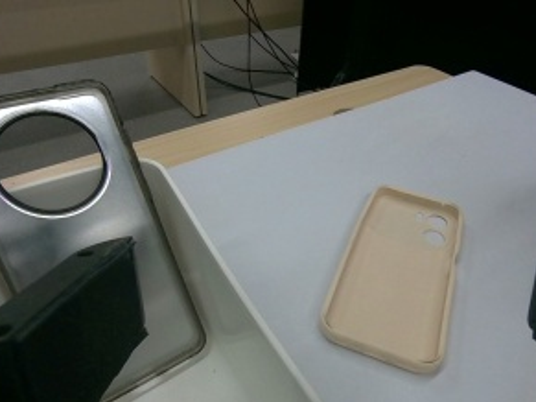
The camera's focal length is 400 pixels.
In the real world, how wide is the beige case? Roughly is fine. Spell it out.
eight centimetres

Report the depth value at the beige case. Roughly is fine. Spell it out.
twenty-eight centimetres

